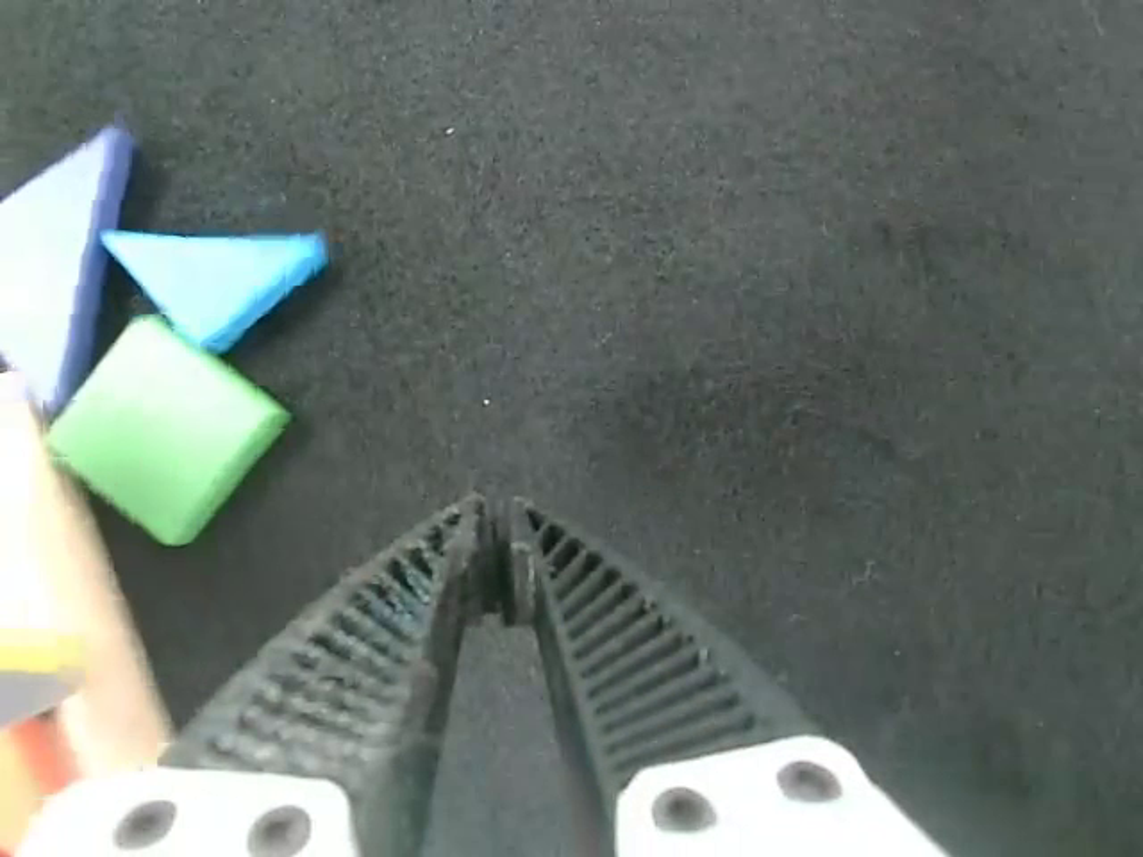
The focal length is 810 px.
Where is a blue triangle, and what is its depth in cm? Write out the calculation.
Pixel: (224, 277)
Opposite edges: (214, 352), (215, 236)
Size in pixels = sqrt((215 - 214)^2 + (352 - 236)^2) = 116 px
True size: about 2.6 cm
Distance from the camera = focal length * true size / size in pixels = 810 * 2.6 / 116 = 18.2 cm
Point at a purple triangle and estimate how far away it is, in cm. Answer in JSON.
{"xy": [63, 268], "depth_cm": 18.2}
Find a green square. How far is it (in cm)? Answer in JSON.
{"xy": [170, 429], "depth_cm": 17.4}
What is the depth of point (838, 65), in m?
0.183
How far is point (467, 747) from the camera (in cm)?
17.0
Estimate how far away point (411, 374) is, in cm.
17.9
